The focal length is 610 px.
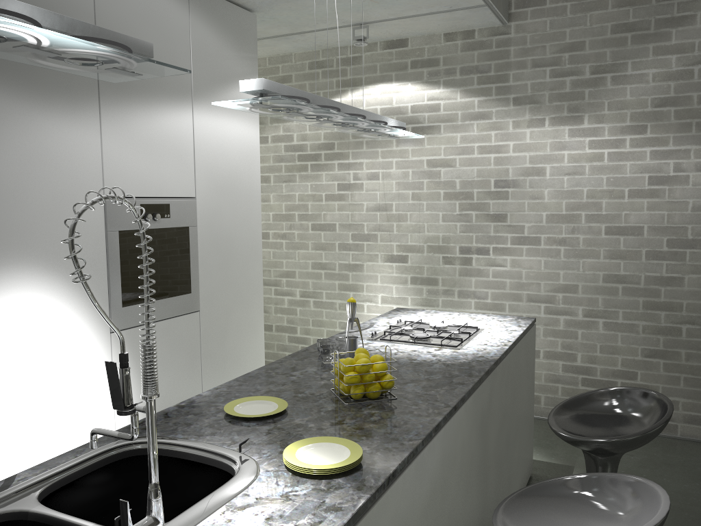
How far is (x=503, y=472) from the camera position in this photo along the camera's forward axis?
293 cm

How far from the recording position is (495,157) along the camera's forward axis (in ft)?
15.3

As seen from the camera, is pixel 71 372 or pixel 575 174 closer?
pixel 71 372

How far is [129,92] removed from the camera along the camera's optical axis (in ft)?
10.5

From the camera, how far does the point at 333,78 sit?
521cm

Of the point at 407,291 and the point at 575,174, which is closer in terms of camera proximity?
the point at 575,174

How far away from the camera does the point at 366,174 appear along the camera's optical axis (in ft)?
16.9

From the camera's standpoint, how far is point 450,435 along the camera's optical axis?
208cm

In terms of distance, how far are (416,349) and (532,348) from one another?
3.33ft

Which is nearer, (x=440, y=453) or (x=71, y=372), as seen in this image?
(x=440, y=453)

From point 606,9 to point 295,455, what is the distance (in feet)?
13.0

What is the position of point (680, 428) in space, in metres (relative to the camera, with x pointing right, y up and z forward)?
(2.33, -1.17, 4.29)

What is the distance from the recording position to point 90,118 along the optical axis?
9.80 feet

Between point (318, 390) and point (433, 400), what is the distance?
1.44 feet

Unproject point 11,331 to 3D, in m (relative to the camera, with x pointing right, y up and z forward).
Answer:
(-1.48, -0.30, 2.65)

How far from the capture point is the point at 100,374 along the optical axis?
3.10 meters

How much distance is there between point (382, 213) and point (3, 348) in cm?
317

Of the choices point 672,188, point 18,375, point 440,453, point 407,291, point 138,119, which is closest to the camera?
point 440,453

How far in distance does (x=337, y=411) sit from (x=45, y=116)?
1.92 meters

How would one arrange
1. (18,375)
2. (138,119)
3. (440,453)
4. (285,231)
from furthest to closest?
1. (285,231)
2. (138,119)
3. (18,375)
4. (440,453)

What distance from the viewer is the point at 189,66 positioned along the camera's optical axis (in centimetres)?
362

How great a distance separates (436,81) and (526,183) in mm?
1087

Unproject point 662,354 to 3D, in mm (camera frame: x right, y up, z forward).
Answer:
(2204, -646, 4291)
